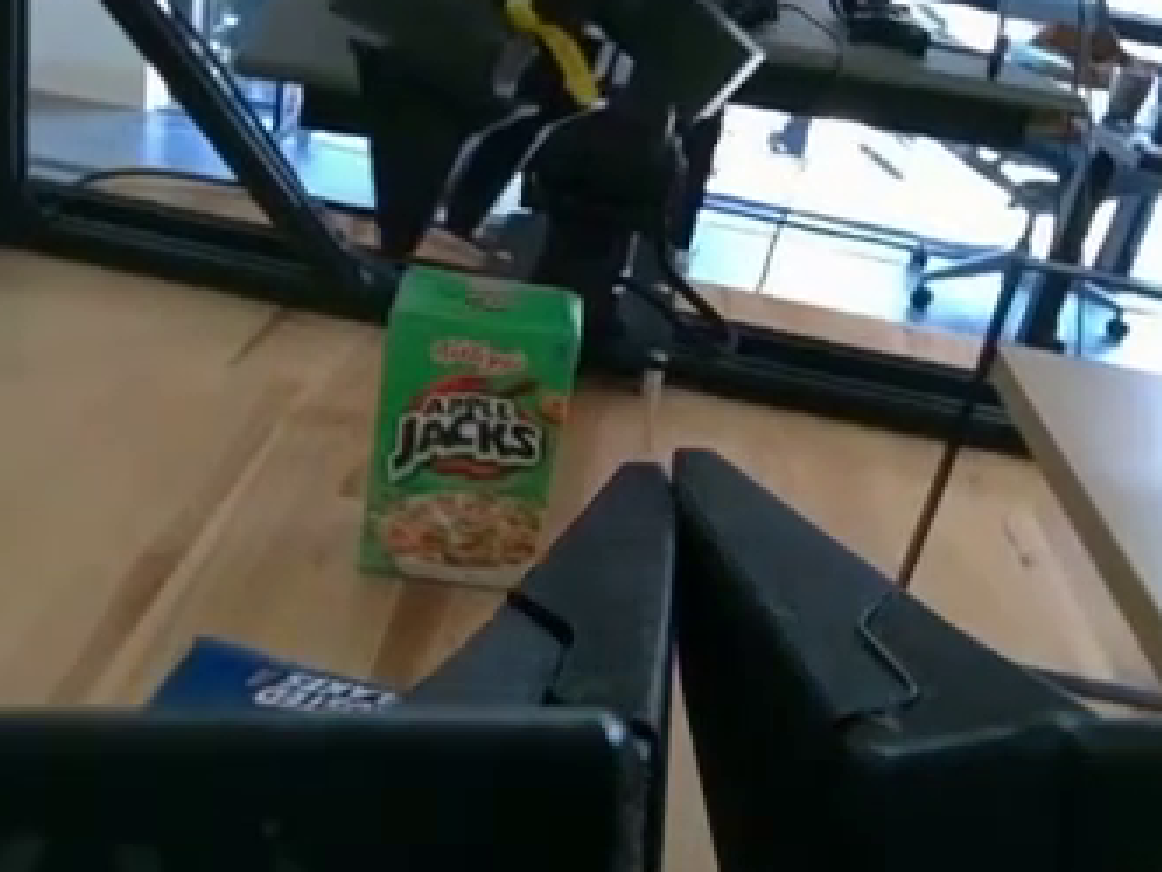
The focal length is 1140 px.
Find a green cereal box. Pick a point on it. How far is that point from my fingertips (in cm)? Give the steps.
Where the fingertips would meet: pixel (680, 493), depth: about 10.9 cm
Green cereal box: pixel (484, 334), depth: about 43.4 cm
Forward = object depth - fingertip depth = 43.4 - 10.9 = 32.5 cm
Right of the fingertips: about -4.3 cm
Down from the fingertips: about -0.5 cm
Distance = sqrt(forward^2 + right^2 + down^2) = sqrt(32.5^2 + (-4.3)^2 + (-0.5)^2) = 32.8 cm
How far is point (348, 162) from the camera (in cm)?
98.3
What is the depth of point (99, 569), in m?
0.444
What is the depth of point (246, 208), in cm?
77.3
